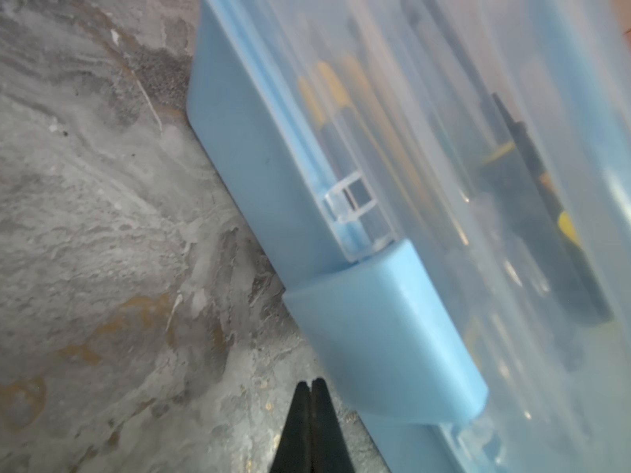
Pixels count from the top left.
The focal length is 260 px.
Seen from the camera, the blue snap latch at x=381, y=335 lies at a depth of 0.07 m.
Of the point at x=211, y=141 and the point at x=96, y=335, the one in front from the camera's view is the point at x=96, y=335.
The estimated depth of the point at x=41, y=324 from the camera is 0.09 m.
The nearer to the camera, of the point at x=257, y=53 and the point at x=149, y=446, is the point at x=257, y=53.
Measured in 3D, the distance from the blue snap latch at x=381, y=335 to the point at x=41, y=324 is 0.12 m.
The z-distance from the camera to the point at x=269, y=390 is 0.13 m.
The point at x=3, y=86 lies at roughly 0.10 m from the camera.
